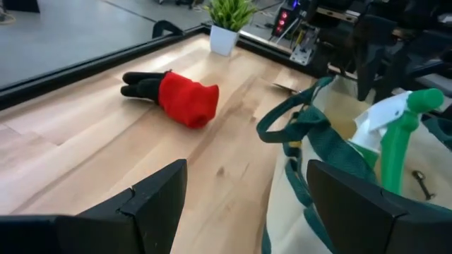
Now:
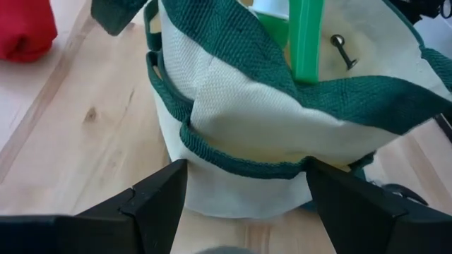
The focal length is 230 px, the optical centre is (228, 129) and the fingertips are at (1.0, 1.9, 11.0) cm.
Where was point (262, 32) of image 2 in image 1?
[365, 164]
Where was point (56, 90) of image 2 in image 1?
[204, 150]
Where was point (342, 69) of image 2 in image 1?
[421, 197]
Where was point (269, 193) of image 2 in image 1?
out of view
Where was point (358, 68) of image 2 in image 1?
[435, 201]
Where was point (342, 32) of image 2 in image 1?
[423, 170]
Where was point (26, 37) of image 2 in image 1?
[204, 116]
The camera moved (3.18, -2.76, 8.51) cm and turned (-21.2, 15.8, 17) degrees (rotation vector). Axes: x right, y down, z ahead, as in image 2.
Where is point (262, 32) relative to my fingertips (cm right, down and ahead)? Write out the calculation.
Same point in image 1: (365, 164)
Lens distortion: small, but the parallax is too slight for a reliable depth
Depth ~ 7.2 cm
Right of the camera = (x - centre x) * depth / focal length = (262 - 228) * 7.2 / 230 = 1.1 cm
Down from the camera = (y - centre y) * depth / focal length = (32 - 129) * 7.2 / 230 = -3.0 cm
Offset = (right, down, depth) - fingertips = (1.1, -3.0, 7.2) - (1.0, 1.9, 11.0) = (0.1, -4.9, -3.8) cm
Between the fingers? no
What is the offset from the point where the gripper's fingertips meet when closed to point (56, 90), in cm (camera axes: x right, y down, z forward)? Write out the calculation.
Same point in image 1: (204, 150)
Lens distortion: small
Corrected for the turn = (204, 150) rotated by (21.2, -15.8, -17) degrees = (129, 79)
Shift in x = 129 - 56 = 73 px
Pixels from centre = 129 - 228 = -99 px
Depth = (focal length * move right - pixels from centre * move ahead) / shift = (230 * 3.18 - (-99) * 8.51) / 73 = (731.4 - (-842.49)) / 73 = 1573.89 / 73 = 21.6 cm
Right of the camera ~ -16.4 cm
Down from the camera ~ -3.7 cm
Offset = (right, down, depth) - fingertips = (-16.4, -3.7, 21.6) - (1.0, 1.9, 11.0) = (-17.4, -5.6, 10.6) cm
Between the fingers? no
